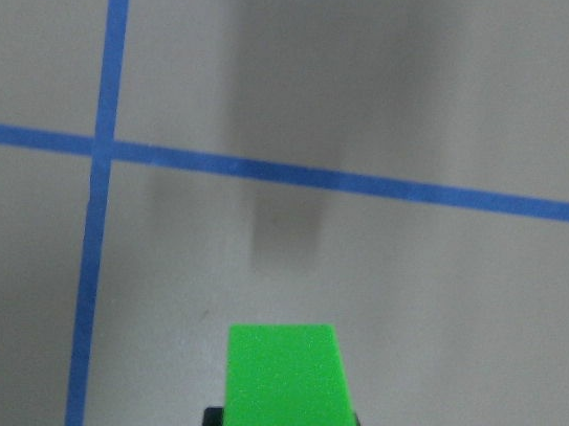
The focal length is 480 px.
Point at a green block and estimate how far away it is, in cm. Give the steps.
Position in the image: (286, 381)
Opposite edges: (227, 375), (344, 375)
Size in pixels = 344 − 227 = 117 px
Real size ≈ 3.2 cm
Distance = focal length × real size ÷ size in pixels = 480 × 3.2 ÷ 117 = 13.1 cm
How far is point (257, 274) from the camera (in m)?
0.261
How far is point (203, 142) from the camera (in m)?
0.256
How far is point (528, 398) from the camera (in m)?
0.268
